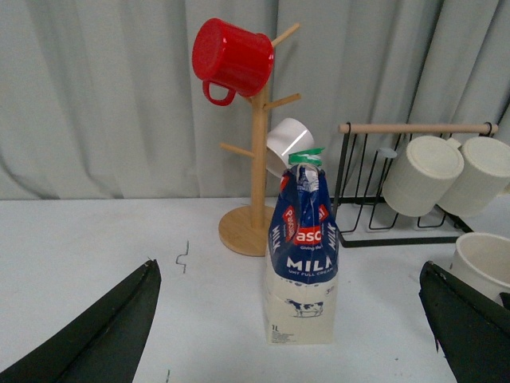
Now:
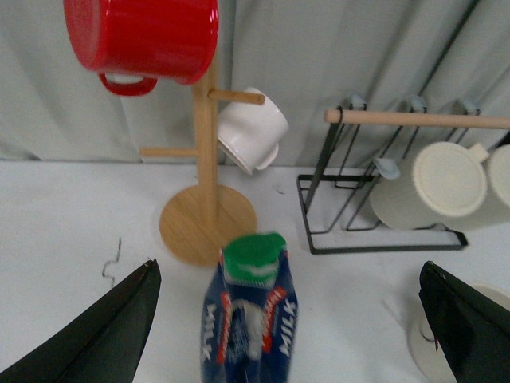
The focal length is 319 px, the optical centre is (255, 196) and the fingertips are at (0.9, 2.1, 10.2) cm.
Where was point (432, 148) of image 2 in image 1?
[417, 139]
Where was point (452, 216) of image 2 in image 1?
[442, 179]
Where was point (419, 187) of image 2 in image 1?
[413, 162]
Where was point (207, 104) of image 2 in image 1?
[262, 115]
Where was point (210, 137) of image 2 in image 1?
[263, 142]
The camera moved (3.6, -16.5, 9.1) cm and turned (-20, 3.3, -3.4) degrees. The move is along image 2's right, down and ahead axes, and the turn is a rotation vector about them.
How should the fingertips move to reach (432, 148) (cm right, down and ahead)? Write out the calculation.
In image 1: (417, 139)
Lens distortion: small
Corrected for the turn = (417, 139) rotated by (20, -3.3, 3.4) degrees = (420, 26)
Disparity in y = 26 - 148 = -122 px
Pixels from centre = 26 - 196 = -170 px
Depth = (focal length * move down - pixels from centre * move ahead) / disparity = (319 * (-16.5) - (-170) * 9.1) / (-122) = (-5263.5 - (-1547)) / (-122) = -3716.5 / (-122) = 30.5 cm
Right of the camera ~ 17.1 cm
Down from the camera ~ -4.7 cm
From the fingertips = (right, down, depth) - fingertips = (17.1, -4.7, 30.5) - (0.9, 2.1, 10.2) = (16.2, -6.8, 20.3) cm
If I closed now, would that point be between the fingertips? no
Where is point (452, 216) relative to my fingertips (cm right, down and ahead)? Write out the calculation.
In image 1: (442, 179)
Lens distortion: small
Corrected for the turn = (442, 179) rotated by (20, -3.3, 3.4) degrees = (435, 75)
Disparity in y = 75 - 216 = -141 px
Pixels from centre = 75 - 196 = -121 px
Depth = (focal length * move down - pixels from centre * move ahead) / disparity = (319 * (-16.5) - (-121) * 9.1) / (-141) = (-5263.5 - (-1101.1)) / (-141) = -4162.4 / (-141) = 29.5 cm
Right of the camera ~ 18.4 cm
Down from the camera ~ 1.9 cm
From the fingertips = (right, down, depth) - fingertips = (18.4, 1.9, 29.5) - (0.9, 2.1, 10.2) = (17.5, -0.2, 19.3) cm
If I closed now, would that point be between the fingertips? no
